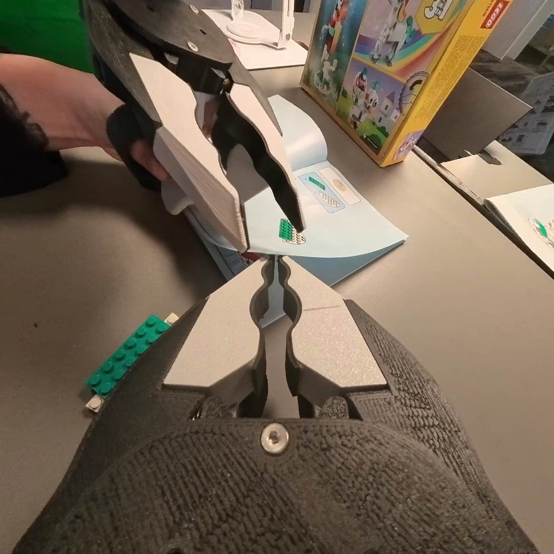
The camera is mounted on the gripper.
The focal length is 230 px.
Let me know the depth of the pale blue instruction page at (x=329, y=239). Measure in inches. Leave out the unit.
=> 8.3
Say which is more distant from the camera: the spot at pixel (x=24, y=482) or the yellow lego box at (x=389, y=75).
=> yellow lego box at (x=389, y=75)
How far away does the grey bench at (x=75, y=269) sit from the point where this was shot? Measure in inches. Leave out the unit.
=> 6.4
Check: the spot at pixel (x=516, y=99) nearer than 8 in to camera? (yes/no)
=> No
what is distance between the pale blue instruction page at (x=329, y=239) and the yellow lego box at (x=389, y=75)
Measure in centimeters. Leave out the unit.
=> 18.2
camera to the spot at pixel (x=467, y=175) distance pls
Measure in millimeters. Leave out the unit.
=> 302
